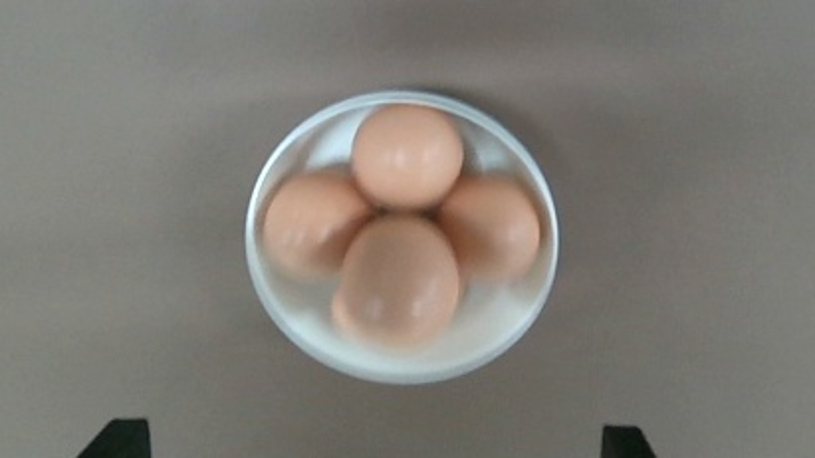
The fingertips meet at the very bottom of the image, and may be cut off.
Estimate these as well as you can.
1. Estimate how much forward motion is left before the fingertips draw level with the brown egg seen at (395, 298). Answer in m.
0.131m.
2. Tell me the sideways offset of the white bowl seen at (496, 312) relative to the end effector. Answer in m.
Right by 0.038m.
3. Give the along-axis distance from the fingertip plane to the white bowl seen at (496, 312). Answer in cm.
14.8cm.
